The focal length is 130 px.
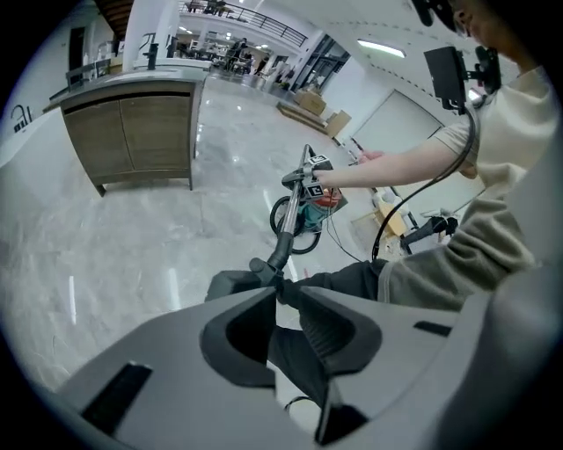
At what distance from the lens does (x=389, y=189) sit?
2953 mm

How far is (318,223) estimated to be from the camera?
3.889ft

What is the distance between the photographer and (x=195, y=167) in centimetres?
101.7

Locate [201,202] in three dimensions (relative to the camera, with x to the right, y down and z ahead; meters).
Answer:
(-0.619, -0.158, 0.896)

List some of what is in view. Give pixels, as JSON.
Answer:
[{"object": "wooden counter", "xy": [145, 122]}]

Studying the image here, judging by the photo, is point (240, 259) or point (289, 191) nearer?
point (240, 259)

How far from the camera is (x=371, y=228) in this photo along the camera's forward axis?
2029 millimetres

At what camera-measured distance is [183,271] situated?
0.641 meters

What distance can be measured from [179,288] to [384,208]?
84.83 inches

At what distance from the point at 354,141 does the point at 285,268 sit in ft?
14.127

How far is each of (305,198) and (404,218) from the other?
358.0 centimetres

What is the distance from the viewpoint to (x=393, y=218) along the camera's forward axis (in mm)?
1519

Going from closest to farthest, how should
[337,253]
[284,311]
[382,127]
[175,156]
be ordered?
[175,156]
[284,311]
[337,253]
[382,127]

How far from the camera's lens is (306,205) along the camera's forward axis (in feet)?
3.278

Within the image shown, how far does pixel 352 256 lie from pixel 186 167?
1751mm

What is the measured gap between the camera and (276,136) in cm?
205.1

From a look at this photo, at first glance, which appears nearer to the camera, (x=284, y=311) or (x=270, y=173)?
(x=284, y=311)

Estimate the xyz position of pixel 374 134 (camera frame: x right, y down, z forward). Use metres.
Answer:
(2.622, -2.616, 3.000)
